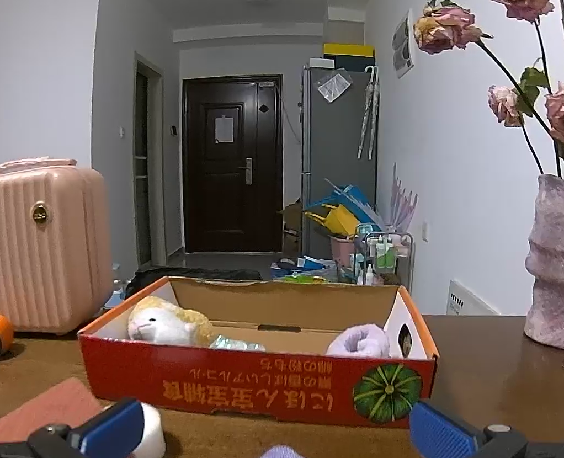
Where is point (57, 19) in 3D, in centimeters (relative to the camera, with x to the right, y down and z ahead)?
(-162.9, -165.4, 244.9)

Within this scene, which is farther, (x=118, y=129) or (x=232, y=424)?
(x=118, y=129)

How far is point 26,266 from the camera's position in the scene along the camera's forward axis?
0.49 metres

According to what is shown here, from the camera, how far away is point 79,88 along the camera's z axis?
99.69 inches

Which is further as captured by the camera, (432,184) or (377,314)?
(432,184)

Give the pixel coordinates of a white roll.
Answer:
[145, 437]

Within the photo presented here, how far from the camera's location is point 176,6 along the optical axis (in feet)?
12.05

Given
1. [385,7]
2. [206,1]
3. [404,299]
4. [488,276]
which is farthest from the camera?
[206,1]

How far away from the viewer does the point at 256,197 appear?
4.92 metres

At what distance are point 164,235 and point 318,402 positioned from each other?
4.10 metres

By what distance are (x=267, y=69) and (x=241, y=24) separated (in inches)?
25.75

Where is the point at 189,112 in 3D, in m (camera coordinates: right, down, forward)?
(-1.105, -1.444, 4.774)

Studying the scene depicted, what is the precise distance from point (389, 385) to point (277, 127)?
15.377 feet

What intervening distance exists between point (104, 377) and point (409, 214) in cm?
200.8

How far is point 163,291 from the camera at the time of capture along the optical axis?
543 millimetres

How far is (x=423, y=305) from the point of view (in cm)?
182.0

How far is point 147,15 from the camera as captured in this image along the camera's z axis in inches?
136.23

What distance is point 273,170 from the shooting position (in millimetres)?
4876
